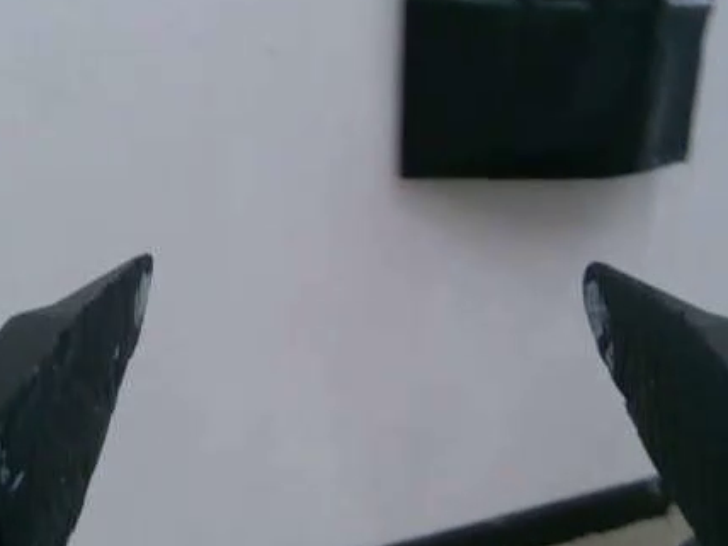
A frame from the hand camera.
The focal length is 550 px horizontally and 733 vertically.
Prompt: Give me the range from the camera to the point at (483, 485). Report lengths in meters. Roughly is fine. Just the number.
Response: 0.71

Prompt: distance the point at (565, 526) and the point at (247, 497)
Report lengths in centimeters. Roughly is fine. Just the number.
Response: 44

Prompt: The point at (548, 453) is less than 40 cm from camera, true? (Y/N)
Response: N

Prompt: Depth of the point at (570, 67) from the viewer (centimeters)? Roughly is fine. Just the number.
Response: 51

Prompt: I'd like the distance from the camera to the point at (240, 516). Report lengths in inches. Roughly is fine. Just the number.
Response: 24

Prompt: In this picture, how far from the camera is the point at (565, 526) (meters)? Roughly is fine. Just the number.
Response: 0.77

